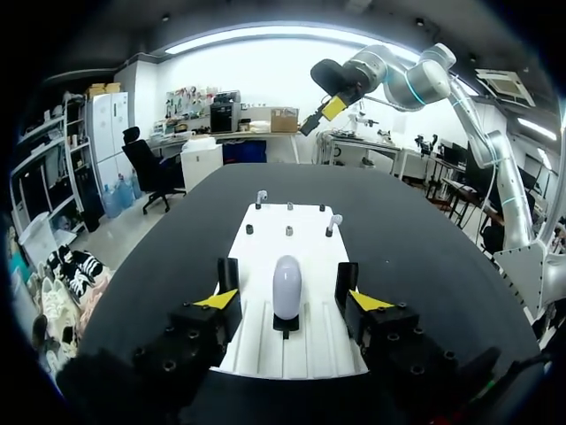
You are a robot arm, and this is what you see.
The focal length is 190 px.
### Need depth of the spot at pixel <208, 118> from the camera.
2.55 m

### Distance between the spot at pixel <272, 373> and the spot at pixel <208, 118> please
3.42 m

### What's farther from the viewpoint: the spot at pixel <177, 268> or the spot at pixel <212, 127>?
the spot at pixel <212, 127>

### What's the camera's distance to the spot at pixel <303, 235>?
0.28 m

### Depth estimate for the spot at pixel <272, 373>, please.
0.11 m

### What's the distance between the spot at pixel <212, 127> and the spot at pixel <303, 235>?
2.73 m

